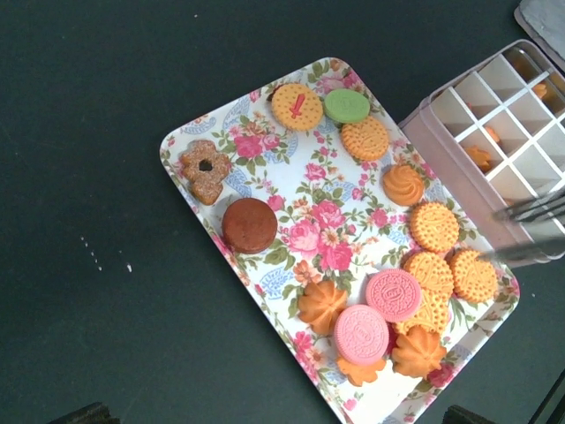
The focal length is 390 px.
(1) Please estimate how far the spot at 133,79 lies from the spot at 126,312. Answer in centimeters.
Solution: 19.9cm
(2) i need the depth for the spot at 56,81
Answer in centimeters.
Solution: 31.6cm
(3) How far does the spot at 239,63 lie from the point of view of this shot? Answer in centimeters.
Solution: 36.9cm
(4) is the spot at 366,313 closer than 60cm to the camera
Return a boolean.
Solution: true
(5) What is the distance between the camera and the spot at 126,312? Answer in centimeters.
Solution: 27.6cm
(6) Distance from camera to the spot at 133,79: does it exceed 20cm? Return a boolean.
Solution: true
